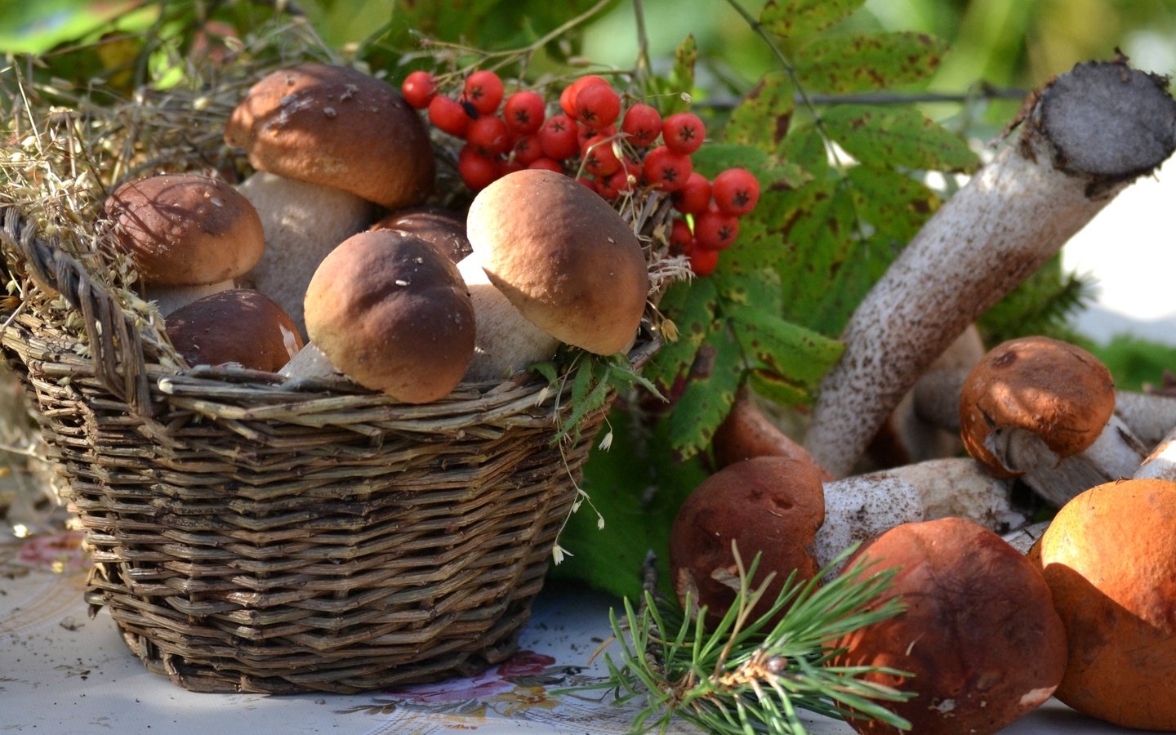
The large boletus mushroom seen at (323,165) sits 0.317 metres from the camera.
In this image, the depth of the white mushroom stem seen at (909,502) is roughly 0.317 metres.
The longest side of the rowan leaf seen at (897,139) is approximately 0.039 metres.
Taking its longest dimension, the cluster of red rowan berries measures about 0.079 metres.
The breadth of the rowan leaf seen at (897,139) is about 0.015 metres.
